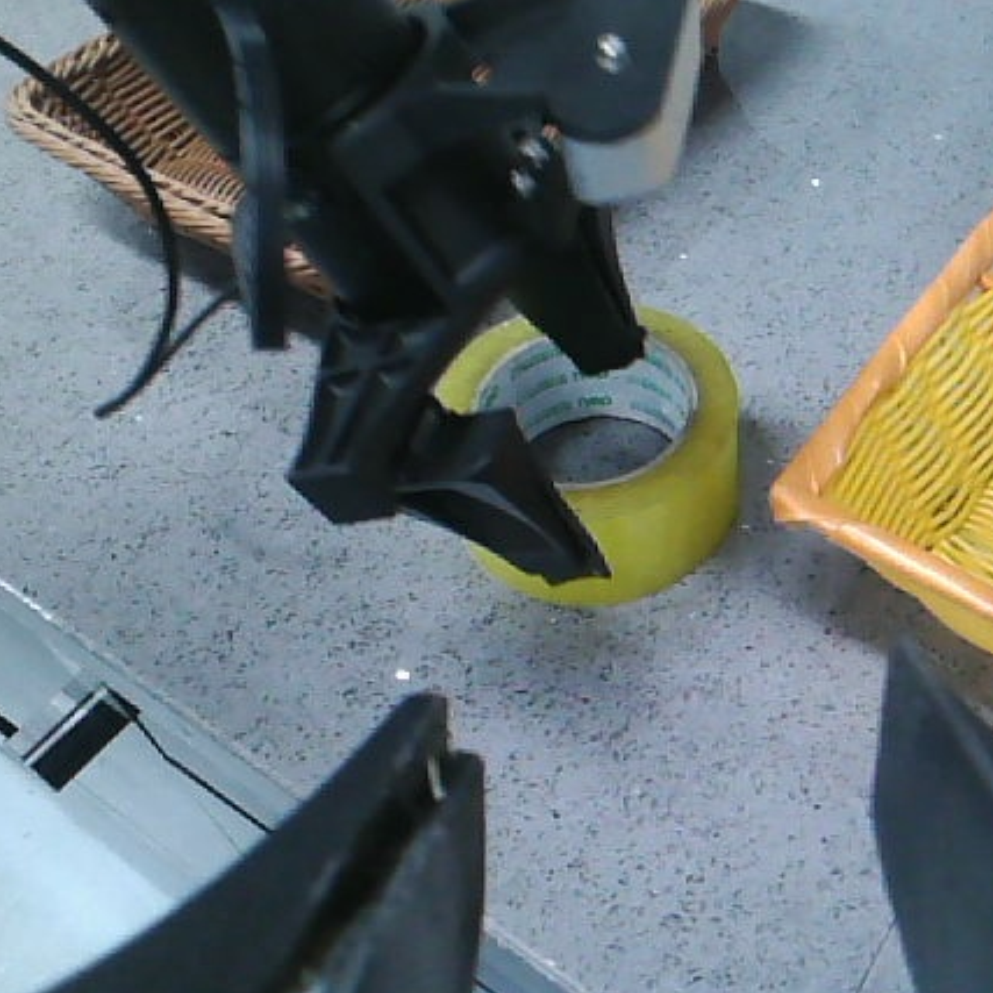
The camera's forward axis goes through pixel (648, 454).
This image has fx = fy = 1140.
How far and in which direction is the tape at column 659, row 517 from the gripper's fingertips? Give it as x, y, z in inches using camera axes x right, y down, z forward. (0.0, -0.4, 10.4)
